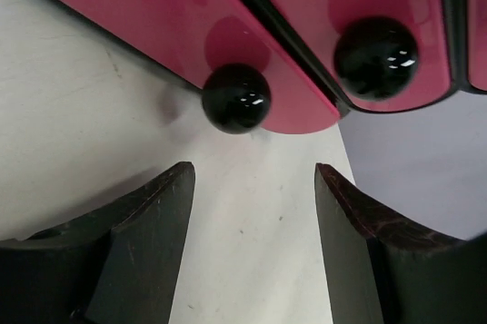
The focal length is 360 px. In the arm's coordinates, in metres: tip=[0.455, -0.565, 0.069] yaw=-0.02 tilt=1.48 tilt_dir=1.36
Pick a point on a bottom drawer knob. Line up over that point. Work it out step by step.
Bottom drawer knob: at (236, 98)
Spot straight below the gripper: (184, 183)
Gap right in the picture ≈ -0.020 m, after correcting for the viewing angle (in raw pixels, the point is right of the landing spot)
Gap up in the picture ≈ 0.023 m
Picture right, in the arm's axes = (cos(yaw), sin(yaw)) = (cos(-0.02), sin(-0.02)) = (1.000, -0.020)
Picture up, in the arm's axes = (-sin(yaw), cos(yaw)) = (0.020, 1.000)
Move = gap right * picture right + gap up * picture up = -0.020 * (1.000, -0.020) + 0.023 * (0.020, 1.000) = (-0.020, 0.023) m
Goal = tip + move = (0.455, -0.565) + (-0.020, 0.023) = (0.435, -0.542) m
Length of the move = sqrt((-0.020)^2 + 0.023^2) = 0.030 m
Lined up already (within 0.02 m)? 0.030 >= 0.02, so no
